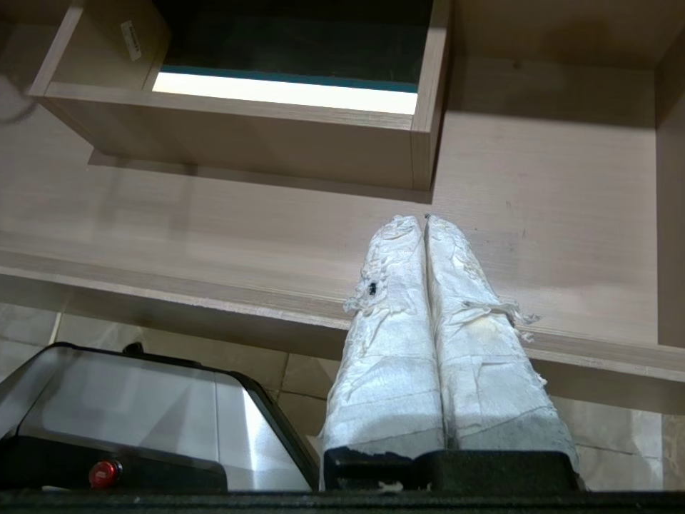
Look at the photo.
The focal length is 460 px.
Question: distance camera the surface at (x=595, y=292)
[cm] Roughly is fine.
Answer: 46

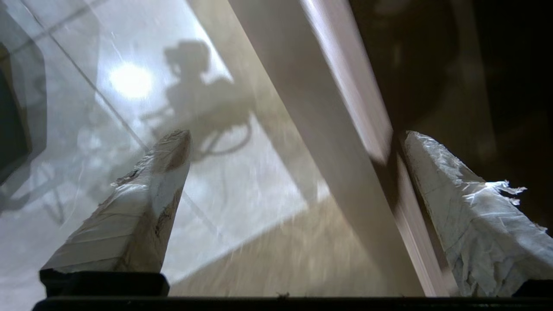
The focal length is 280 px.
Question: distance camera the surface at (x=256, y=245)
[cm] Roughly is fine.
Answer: 67

